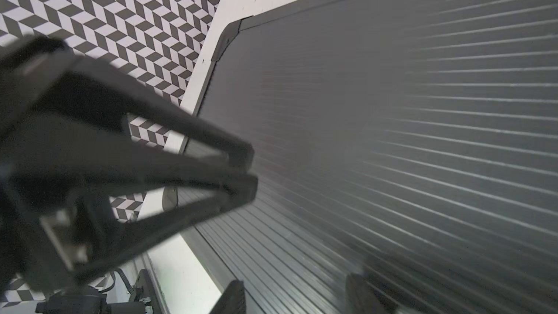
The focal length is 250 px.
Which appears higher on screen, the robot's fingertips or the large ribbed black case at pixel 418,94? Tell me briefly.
The large ribbed black case at pixel 418,94 is higher in the image.

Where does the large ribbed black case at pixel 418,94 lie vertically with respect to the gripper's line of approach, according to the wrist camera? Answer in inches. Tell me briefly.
You need 2.2 inches up.

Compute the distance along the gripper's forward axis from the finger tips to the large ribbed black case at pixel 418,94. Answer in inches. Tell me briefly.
2.0 inches.

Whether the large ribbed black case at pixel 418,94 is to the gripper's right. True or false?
True

